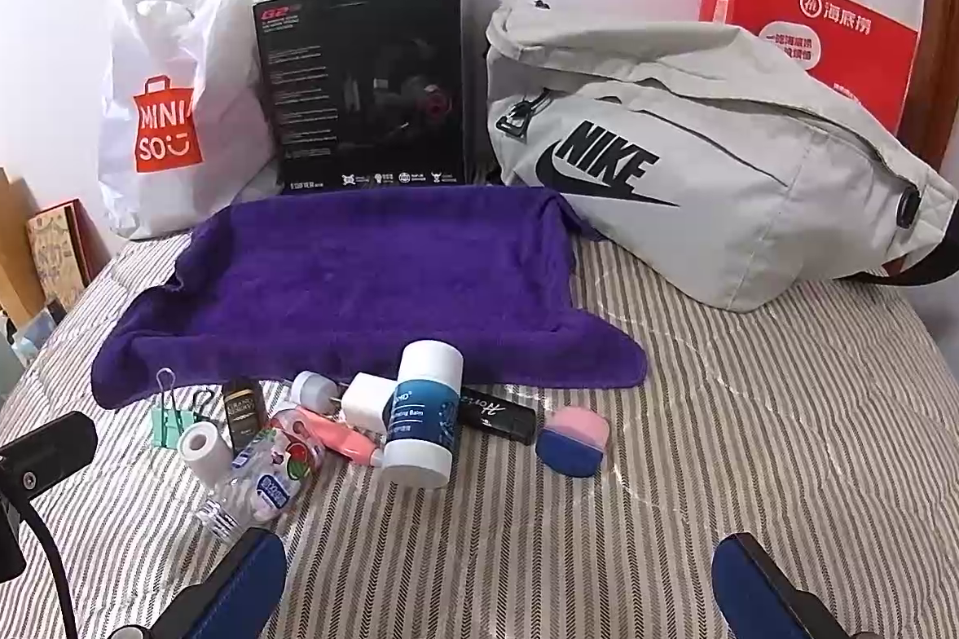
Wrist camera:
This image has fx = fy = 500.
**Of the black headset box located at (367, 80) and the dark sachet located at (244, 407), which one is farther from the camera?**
black headset box

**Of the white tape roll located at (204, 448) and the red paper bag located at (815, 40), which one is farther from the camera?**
red paper bag

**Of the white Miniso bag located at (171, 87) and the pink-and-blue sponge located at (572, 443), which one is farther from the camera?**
white Miniso bag

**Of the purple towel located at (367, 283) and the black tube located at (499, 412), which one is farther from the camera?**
purple towel

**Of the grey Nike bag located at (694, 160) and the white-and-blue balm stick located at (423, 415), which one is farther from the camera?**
grey Nike bag

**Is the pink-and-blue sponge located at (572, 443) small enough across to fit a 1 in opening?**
No.

